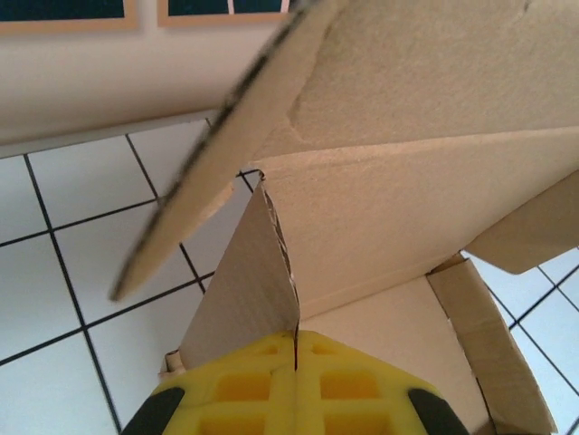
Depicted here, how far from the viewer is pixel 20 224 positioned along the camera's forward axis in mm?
321

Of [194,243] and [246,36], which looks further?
[246,36]

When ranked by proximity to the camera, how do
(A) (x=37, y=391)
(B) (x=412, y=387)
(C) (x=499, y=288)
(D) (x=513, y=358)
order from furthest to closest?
(C) (x=499, y=288) > (D) (x=513, y=358) > (A) (x=37, y=391) > (B) (x=412, y=387)

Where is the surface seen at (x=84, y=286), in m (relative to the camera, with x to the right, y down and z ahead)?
(-0.175, 0.058, 0.306)

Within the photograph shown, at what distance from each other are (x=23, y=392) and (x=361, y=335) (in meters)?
0.270

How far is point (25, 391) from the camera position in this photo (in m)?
0.256

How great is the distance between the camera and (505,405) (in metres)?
0.329

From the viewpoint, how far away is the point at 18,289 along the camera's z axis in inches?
11.47

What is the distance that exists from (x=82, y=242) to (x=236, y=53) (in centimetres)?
28.4

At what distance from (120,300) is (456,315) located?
31.8 centimetres

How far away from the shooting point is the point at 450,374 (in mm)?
343

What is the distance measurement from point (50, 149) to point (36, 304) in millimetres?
169

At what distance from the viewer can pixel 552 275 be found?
0.465m

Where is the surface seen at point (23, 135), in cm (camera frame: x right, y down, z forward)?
(-28.1, -8.9, 37.8)

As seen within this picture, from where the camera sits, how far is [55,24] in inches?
12.54

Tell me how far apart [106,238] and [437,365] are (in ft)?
1.107

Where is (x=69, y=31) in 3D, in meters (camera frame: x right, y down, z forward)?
(-0.202, -0.174, 0.328)

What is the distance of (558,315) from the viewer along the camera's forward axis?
42.9 cm

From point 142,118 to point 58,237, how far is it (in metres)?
0.187

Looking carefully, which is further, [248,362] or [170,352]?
[170,352]

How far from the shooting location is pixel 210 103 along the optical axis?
482mm

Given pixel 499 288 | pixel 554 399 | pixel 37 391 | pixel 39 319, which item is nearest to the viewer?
pixel 37 391

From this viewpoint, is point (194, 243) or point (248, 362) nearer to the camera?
point (248, 362)
